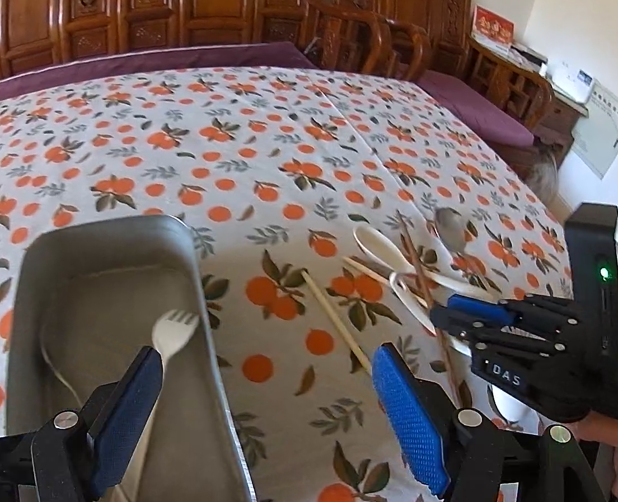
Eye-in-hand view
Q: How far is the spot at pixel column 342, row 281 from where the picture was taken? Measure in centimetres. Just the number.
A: 28
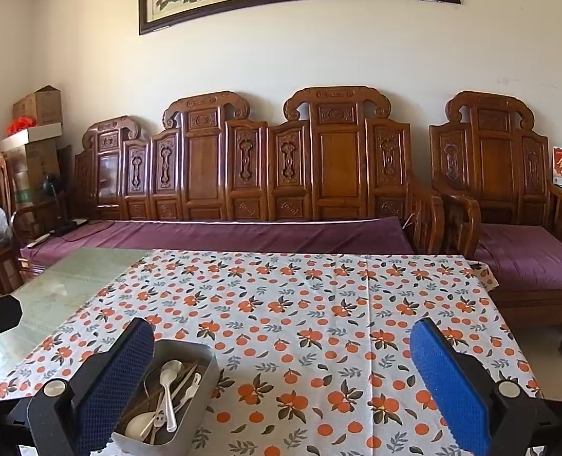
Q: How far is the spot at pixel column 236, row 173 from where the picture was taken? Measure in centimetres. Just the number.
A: 160
